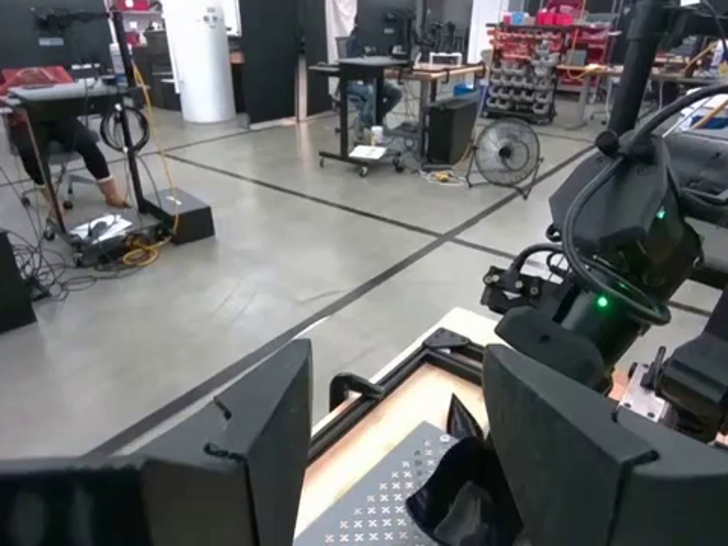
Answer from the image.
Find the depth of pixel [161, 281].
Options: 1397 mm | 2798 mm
2798 mm
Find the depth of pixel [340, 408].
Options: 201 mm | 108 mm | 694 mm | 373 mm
694 mm
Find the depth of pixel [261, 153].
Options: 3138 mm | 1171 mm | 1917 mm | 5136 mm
5136 mm
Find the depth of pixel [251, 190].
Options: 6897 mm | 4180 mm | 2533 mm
4180 mm
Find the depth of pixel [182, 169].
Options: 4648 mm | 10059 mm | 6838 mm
4648 mm
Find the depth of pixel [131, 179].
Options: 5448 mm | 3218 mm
3218 mm
